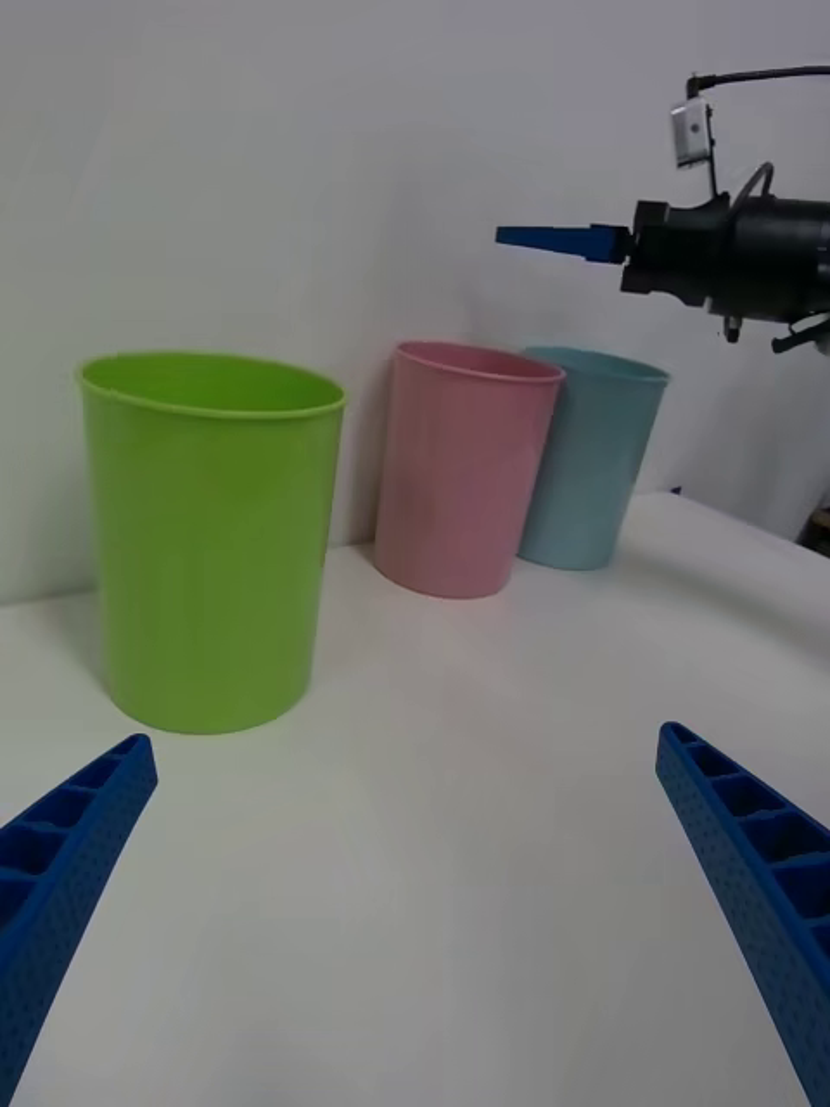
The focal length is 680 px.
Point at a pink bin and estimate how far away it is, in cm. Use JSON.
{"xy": [462, 447], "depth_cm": 56.2}
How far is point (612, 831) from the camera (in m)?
0.401
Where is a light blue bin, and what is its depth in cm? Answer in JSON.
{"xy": [600, 428], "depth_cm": 64.2}
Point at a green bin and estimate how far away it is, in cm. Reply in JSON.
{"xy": [211, 509], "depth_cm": 36.5}
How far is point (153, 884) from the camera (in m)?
0.337
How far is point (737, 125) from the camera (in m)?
0.797
